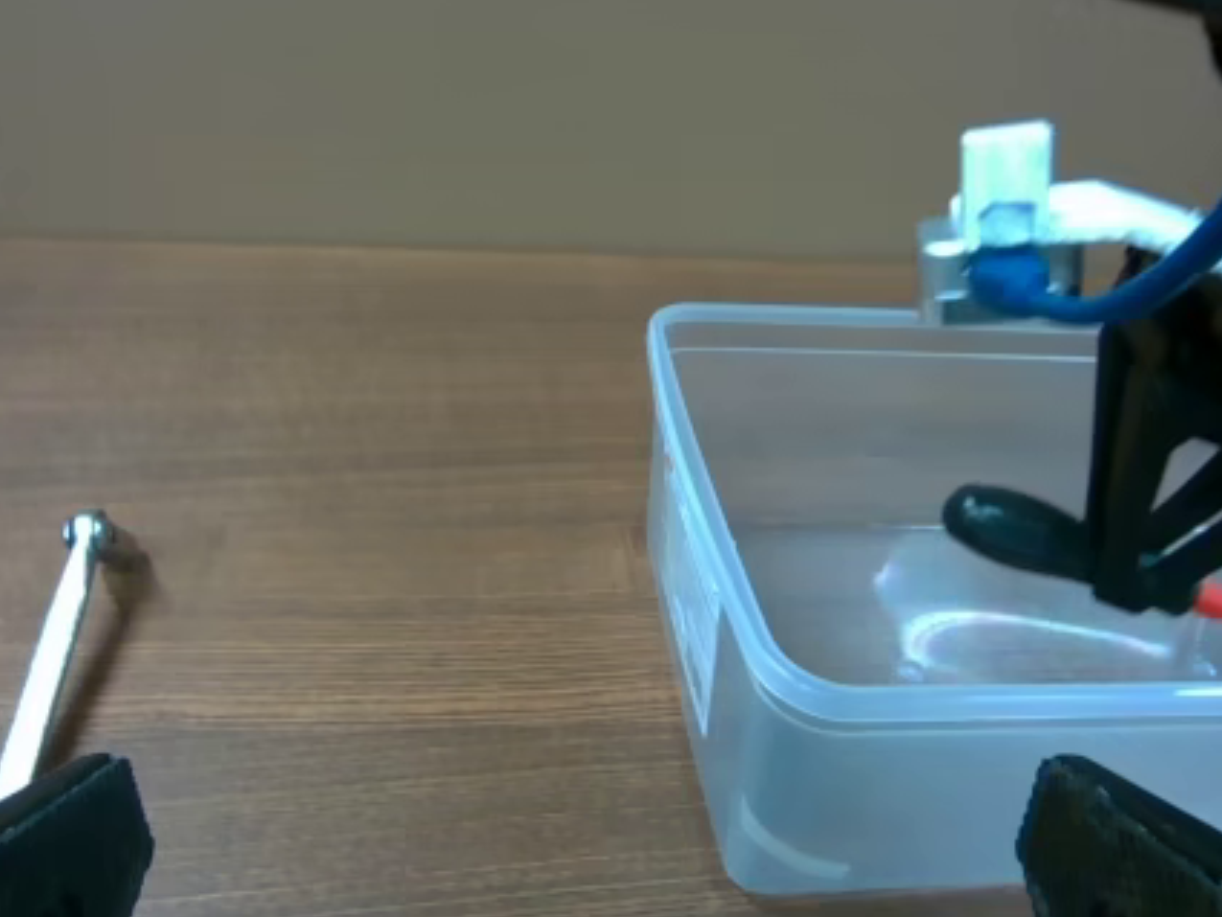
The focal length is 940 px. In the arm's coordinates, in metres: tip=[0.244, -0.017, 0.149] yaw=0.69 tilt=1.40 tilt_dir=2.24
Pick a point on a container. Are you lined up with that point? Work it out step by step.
Container: at (938, 694)
Where the gripper would land, going straight down: below the image
Offset right in the image ~ 0.081 m
Offset up in the image ~ 0.076 m
Image right, in the arm's axes = (cos(yaw), sin(yaw)) = (cos(0.69), sin(0.69)) = (0.771, 0.637)
Image up, in the arm's axes = (-sin(yaw), cos(yaw)) = (-0.637, 0.771)
Move = offset right * image right + offset up * image up = 0.081 * (0.771, 0.637) + 0.076 * (-0.637, 0.771) = (0.014, 0.110) m
Goal = tip + move = (0.244, -0.017) + (0.014, 0.110) = (0.258, 0.093) m
Length of the move = sqrt(0.014**2 + 0.110**2) = 0.111 m
Lined up (within 0.02 m)? 0.111 >= 0.02, so no
